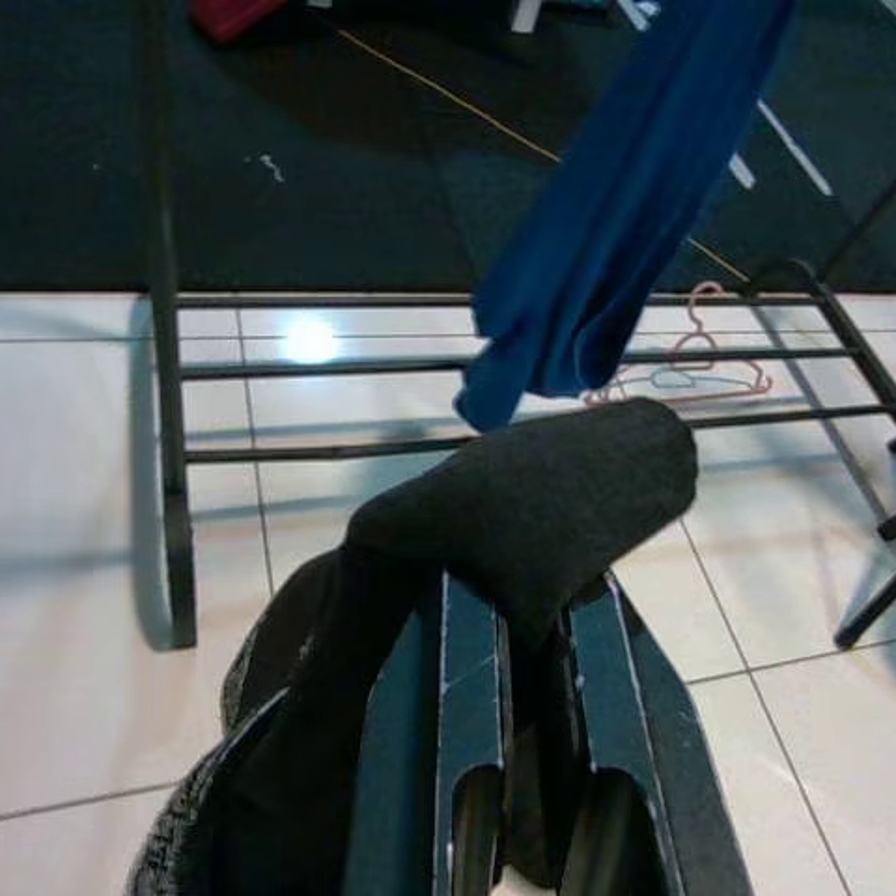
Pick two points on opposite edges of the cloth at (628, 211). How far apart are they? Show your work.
True size ≈ 11.4 cm
Endpoints: (557, 173), (682, 240)
Size in the image = √((682 − 557)² + (240 − 173)²) = 142 px
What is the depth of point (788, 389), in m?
1.227
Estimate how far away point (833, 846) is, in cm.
81.9
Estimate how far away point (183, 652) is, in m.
0.774
